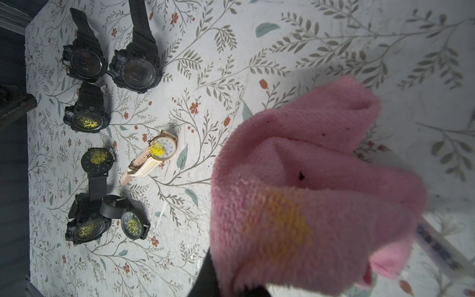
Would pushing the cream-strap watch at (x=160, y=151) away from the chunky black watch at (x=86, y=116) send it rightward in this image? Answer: yes
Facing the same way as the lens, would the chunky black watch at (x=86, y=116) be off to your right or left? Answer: left
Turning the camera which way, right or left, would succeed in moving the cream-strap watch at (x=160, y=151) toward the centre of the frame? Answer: left
